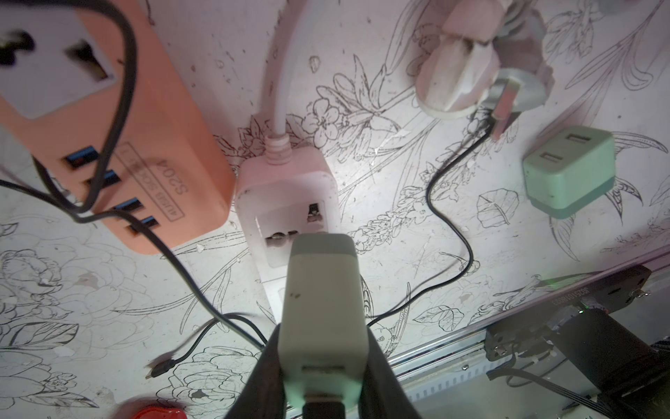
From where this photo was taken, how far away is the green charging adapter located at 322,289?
7.6 cm

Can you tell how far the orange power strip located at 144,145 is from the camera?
8.8 cm

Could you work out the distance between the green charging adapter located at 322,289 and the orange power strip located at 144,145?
8.2 cm

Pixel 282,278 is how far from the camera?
13.4 cm

